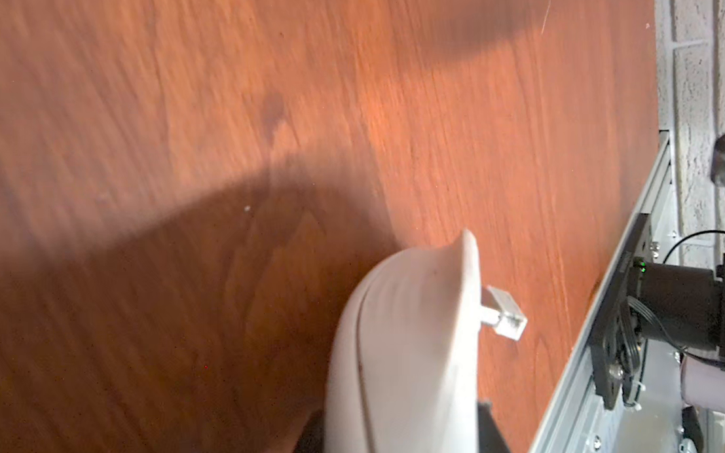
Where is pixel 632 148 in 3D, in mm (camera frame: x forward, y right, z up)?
(380, 249, 67)

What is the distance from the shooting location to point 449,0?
0.15m

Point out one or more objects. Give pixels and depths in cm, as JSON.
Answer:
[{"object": "small silver receiver", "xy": [501, 315], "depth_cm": 13.5}]

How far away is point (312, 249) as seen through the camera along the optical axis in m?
0.12

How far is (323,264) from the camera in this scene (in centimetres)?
12.1

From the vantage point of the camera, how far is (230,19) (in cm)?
9.5

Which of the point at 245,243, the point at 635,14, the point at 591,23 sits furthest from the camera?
the point at 635,14

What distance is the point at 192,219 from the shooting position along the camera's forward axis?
9.4 cm

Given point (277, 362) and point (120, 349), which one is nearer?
point (120, 349)

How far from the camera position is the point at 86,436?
0.09 metres

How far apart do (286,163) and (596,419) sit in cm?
33.6

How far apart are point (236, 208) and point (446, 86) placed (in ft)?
0.30

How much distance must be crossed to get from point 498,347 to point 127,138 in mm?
171

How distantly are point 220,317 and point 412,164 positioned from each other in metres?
0.07

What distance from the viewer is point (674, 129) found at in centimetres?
55.7

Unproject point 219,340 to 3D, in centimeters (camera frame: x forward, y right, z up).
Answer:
(10.2, -3.0, -2.2)

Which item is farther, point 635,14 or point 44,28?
point 635,14

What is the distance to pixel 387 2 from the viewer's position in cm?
13.0
